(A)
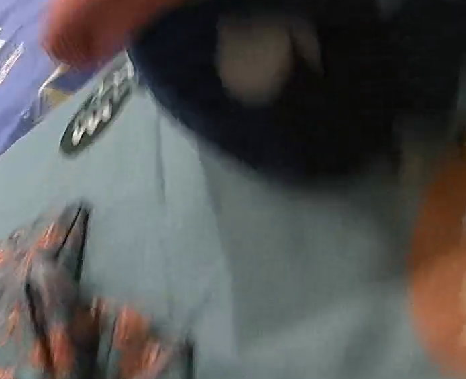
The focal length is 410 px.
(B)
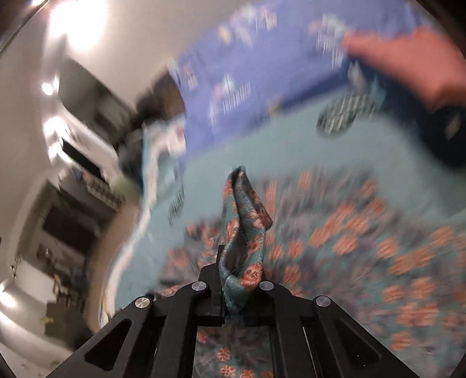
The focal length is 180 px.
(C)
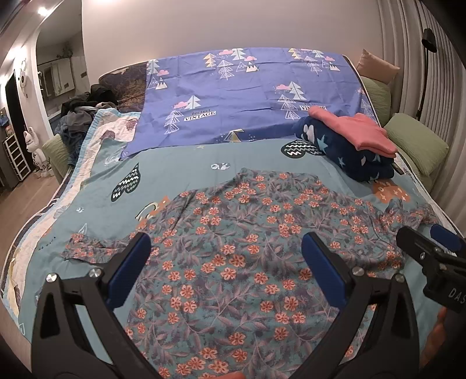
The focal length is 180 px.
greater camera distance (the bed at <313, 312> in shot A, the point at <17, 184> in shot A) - The point at <17, 184> in shot A
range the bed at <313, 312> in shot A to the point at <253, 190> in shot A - 5.9 centimetres
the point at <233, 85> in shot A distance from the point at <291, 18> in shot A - 3.2 centimetres
